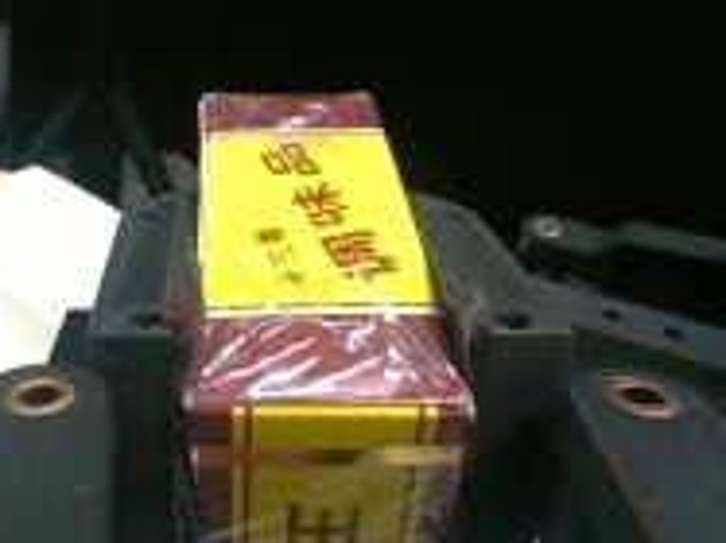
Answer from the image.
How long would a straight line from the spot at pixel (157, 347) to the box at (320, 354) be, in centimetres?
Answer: 1.5 cm
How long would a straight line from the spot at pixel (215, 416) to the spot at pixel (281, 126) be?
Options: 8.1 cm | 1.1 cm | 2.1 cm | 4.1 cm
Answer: 4.1 cm
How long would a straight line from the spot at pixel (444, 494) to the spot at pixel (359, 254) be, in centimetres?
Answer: 2.5 cm
